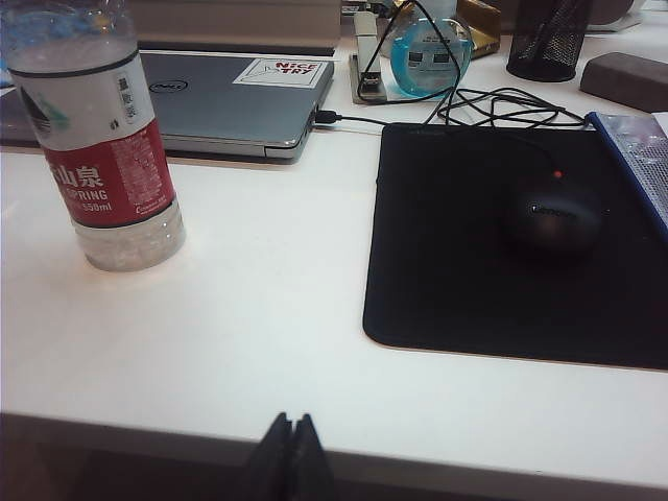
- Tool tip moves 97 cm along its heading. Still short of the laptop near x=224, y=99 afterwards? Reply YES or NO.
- NO.
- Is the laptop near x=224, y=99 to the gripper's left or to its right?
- Left.
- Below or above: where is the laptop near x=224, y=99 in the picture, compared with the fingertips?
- Above.
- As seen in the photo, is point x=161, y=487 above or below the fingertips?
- Below.
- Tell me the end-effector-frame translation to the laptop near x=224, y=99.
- Left 11.5 cm, down 4.0 cm, forward 42.1 cm.
